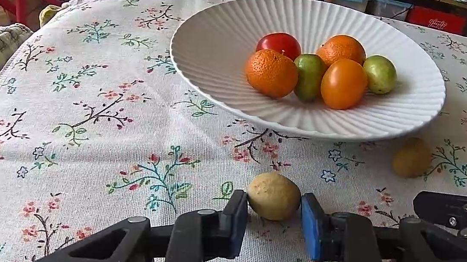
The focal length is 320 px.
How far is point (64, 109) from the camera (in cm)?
20.7
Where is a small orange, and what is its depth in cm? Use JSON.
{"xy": [270, 72], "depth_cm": 20.6}
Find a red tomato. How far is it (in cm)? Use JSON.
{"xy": [282, 41], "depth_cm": 24.5}
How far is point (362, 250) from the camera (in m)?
0.080
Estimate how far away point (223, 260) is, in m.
0.145
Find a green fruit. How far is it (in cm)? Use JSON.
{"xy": [381, 73], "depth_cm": 22.0}
